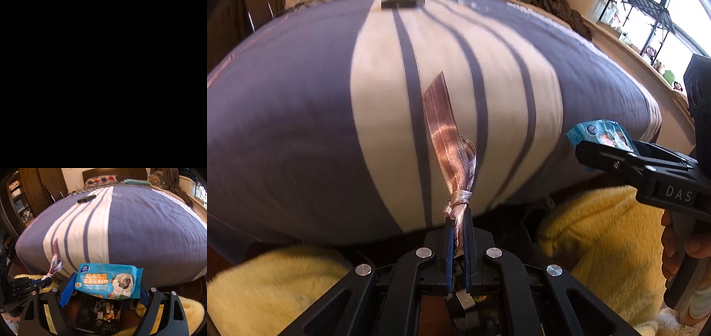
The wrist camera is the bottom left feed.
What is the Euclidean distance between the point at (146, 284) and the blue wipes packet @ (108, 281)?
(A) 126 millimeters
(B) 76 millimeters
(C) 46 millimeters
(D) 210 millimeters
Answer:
(C)
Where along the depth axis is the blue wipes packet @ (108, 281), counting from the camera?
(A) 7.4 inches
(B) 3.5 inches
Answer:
(B)
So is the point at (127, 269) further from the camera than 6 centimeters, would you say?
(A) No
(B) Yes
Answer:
(B)
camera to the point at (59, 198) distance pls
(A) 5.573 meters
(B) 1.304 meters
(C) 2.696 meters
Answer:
(B)
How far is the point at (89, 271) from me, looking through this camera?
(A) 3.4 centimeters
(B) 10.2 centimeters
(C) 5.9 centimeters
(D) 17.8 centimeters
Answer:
(B)
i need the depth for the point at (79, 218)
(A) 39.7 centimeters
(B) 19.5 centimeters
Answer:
(B)
